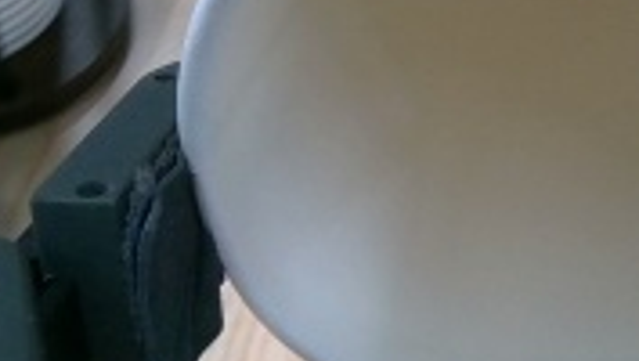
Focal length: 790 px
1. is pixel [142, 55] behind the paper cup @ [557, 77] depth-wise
yep
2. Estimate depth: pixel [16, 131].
approx. 24.9 cm
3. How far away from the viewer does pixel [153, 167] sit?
approx. 7.8 cm
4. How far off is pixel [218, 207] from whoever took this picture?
approx. 8.3 cm
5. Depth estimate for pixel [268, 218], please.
approx. 8.9 cm
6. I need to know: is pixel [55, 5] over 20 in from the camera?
nope
